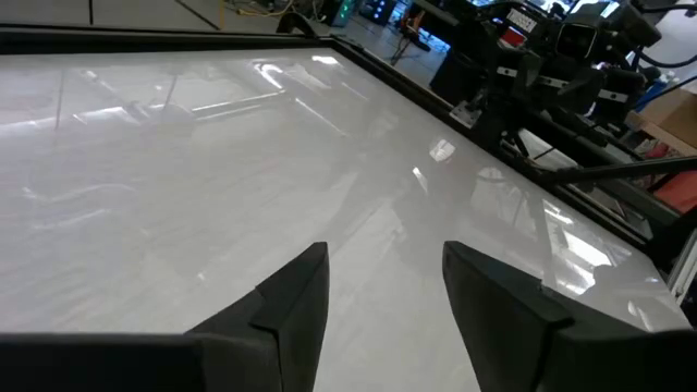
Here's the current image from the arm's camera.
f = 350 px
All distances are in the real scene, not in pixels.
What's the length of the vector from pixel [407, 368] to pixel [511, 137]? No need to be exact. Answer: I get 60 centimeters.
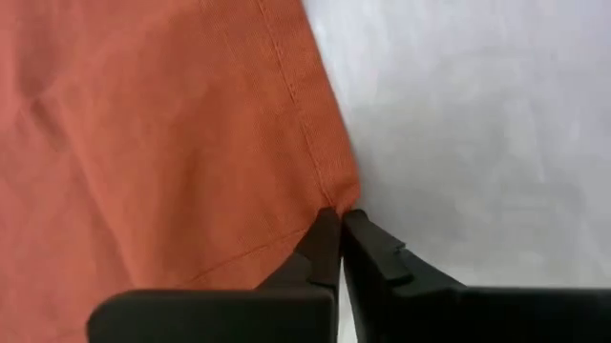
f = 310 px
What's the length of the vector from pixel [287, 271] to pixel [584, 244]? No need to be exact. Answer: I get 9 centimeters.
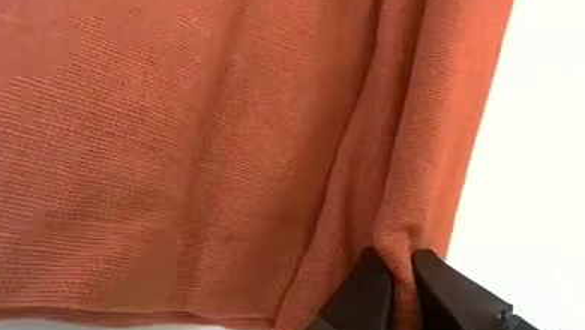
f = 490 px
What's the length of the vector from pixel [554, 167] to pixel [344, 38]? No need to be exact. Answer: I get 12 centimeters.
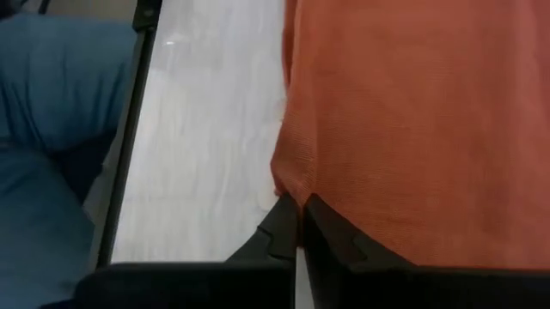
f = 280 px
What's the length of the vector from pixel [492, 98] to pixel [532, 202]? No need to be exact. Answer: I get 4 centimeters.
